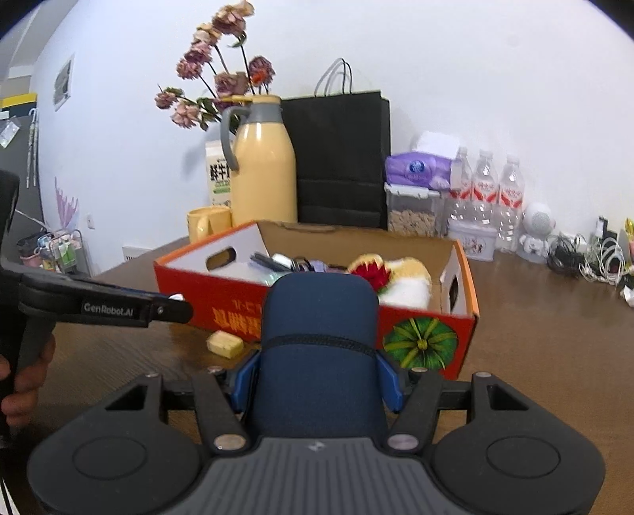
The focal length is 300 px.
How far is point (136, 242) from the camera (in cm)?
115.7
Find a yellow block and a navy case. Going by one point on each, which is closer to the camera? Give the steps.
Yellow block: pixel (225, 344), depth ≈ 26.5 cm
Navy case: pixel (319, 349), depth ≈ 12.2 cm
Comparison: 12.2 < 26.5
Closer: navy case
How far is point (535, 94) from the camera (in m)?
0.430
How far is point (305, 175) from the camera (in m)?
0.642
